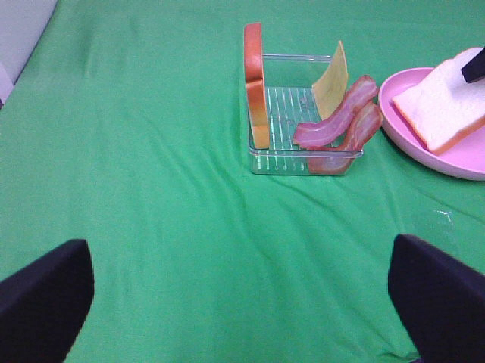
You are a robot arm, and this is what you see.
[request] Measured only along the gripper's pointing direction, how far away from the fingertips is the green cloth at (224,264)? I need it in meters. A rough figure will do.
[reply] 0.22m
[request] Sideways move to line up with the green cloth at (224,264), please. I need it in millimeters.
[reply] 14mm left
